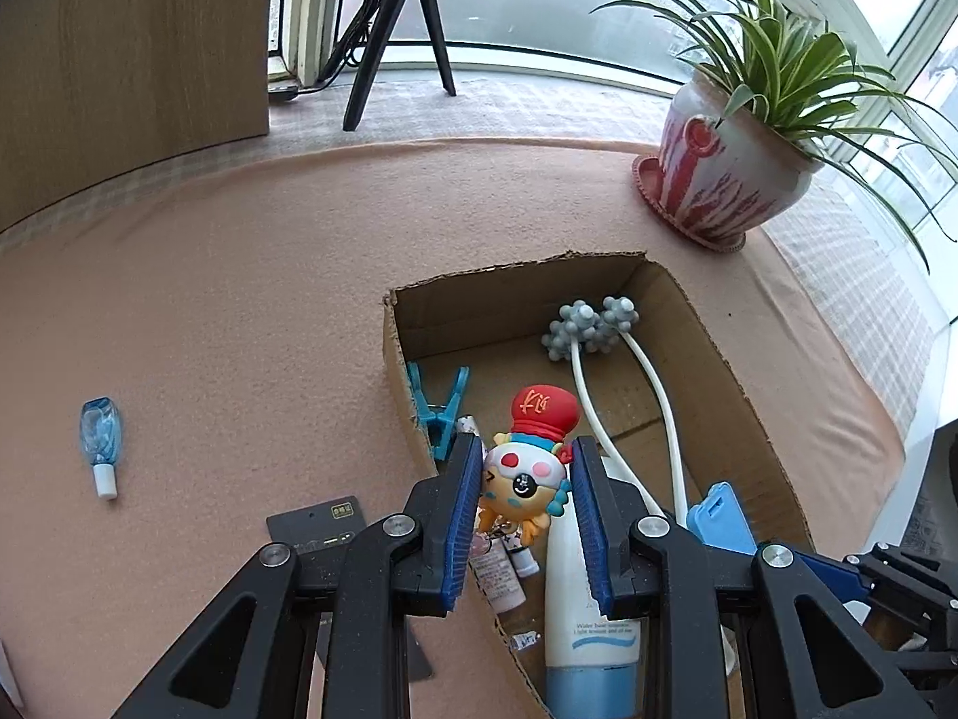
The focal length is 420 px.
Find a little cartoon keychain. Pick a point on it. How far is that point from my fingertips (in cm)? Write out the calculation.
Where the fingertips would meet: pixel (524, 444), depth ~ 13.1 cm
Little cartoon keychain: pixel (524, 477), depth ~ 11.0 cm
Forward = object depth - fingertip depth = 11.0 - 13.1 = -2.1 cm
Right of the fingertips ~ 0.0 cm
Down from the fingertips ~ 0.4 cm
Total distance = sqrt(forward**2 + right**2 + down**2) = sqrt((-2.1)**2 + 0.0**2 + 0.4**2) = 2.1 cm
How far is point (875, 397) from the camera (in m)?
0.38
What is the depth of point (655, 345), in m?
0.26
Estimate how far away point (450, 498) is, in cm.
8.7
